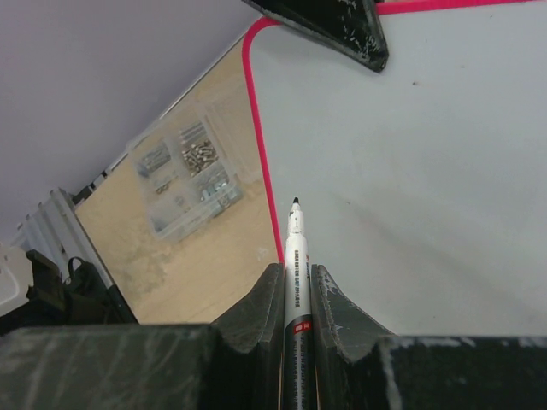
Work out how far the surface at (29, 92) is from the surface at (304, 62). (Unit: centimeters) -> 52.8
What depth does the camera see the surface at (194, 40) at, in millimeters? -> 692
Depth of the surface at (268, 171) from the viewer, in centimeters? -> 28.3
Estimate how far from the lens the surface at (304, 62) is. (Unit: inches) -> 9.2
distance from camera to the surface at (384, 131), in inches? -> 8.7
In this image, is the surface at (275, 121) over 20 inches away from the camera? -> No.
